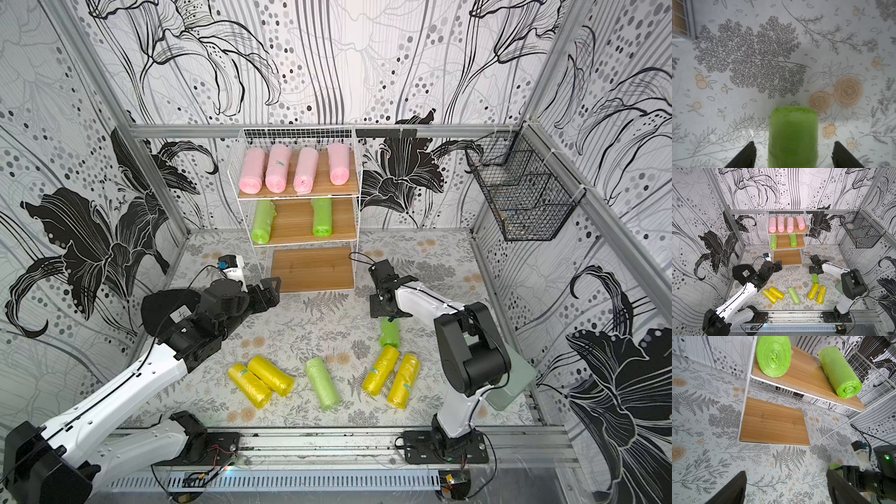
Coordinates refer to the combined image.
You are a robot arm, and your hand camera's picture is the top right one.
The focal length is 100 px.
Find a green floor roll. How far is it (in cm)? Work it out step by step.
Location: (792, 124)
Opposite edges: (768, 142), (817, 142)
Apparent size = 817 − 768 = 49 px
Actual size ≈ 4.5 cm
Distance from the camera = focal length × actual size / apparent size = 100 × 4.5 / 49 = 9.2 cm
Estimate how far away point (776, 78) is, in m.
0.122
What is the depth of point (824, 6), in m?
0.120
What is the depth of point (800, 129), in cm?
8.5
